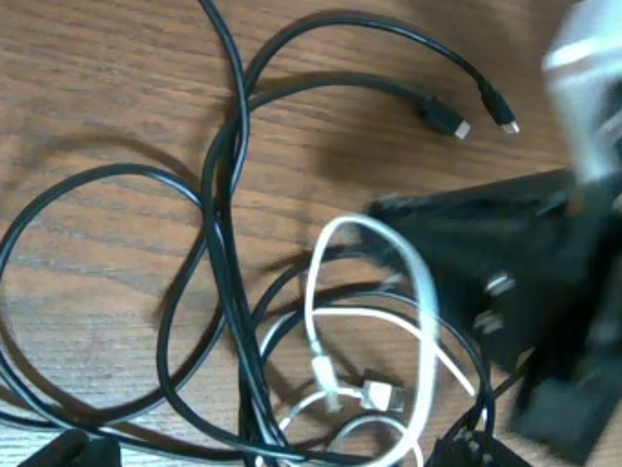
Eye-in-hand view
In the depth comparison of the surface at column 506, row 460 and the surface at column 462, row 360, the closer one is the surface at column 506, row 460.
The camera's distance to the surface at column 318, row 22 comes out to 27.7 cm.
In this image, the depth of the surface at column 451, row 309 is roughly 22.8 cm.
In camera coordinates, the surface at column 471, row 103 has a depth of 32.1 cm.
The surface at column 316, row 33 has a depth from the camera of 27.9 cm.
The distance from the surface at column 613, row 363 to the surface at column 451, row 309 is 6.5 cm.
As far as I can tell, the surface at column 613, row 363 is 17.4 cm from the camera.
